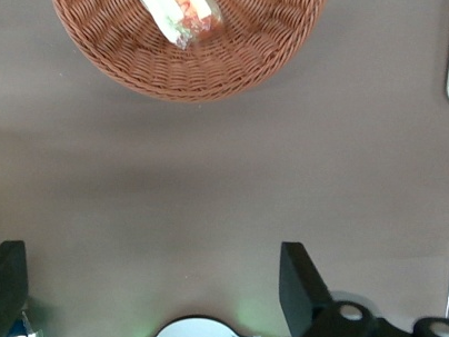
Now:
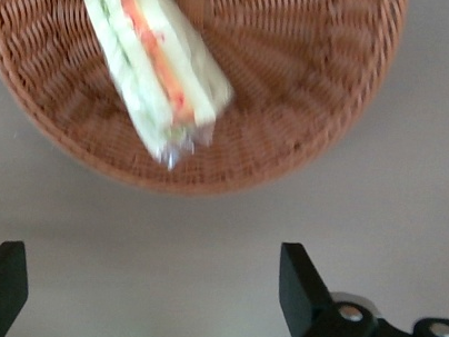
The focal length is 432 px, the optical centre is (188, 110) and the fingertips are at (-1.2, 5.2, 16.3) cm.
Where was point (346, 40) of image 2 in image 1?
out of view
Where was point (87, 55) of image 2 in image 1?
[116, 3]
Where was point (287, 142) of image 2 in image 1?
[264, 54]
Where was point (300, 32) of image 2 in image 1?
out of view
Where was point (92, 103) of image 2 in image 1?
[122, 39]
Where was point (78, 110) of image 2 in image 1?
[112, 43]
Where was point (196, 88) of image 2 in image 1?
out of view
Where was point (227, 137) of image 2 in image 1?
[221, 58]
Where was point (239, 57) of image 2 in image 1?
out of view
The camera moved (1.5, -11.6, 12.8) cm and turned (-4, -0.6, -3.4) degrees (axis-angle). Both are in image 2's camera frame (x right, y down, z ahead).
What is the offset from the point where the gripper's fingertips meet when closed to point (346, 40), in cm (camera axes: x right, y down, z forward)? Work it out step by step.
Match in image 1: out of view, so can't triangulate
Depth ≈ 32.3 cm
Right of the camera = (x − centre x) × depth / focal length = (346 − 188) × 32.3 / 432 = 11.8 cm
Down from the camera = (y − centre y) × depth / focal length = (40 − 110) × 32.3 / 432 = -5.2 cm
Offset = (right, down, depth) − fingertips = (11.8, -5.2, 32.3) − (-1.2, 5.2, 16.3) = (13.0, -10.4, 16.0) cm
Would closing now pinch that exact spot? no
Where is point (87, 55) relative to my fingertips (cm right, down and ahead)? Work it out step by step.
Match in image 1: (116, 3)
Lens distortion: small
Corrected for the turn = (116, 3) rotated by (4, 0.6, 3.4) degrees = (127, -33)
Shift in y = -33 − 55 = -88 px
Pixels from centre = -33 − 110 = -143 px
Depth = (focal length × move down − pixels from centre × move ahead) / shift = (432 × (-11.6) − (-143) × 12.8) / (-88) = (-5011.2 − (-1830.4)) / (-88) = -3180.8 / (-88) = 36.1 cm
Right of the camera = (x − centre x) × depth / focal length = (87 − 188) × 36.1 / 432 = -8.4 cm
Down from the camera = (y − centre y) × depth / focal length = (55 − 110) × 36.1 / 432 = -4.6 cm
Offset = (right, down, depth) − fingertips = (-8.4, -4.6, 36.1) − (-1.2, 5.2, 16.3) = (-7.2, -9.8, 19.8) cm
Would closing now pinch that exact spot? no
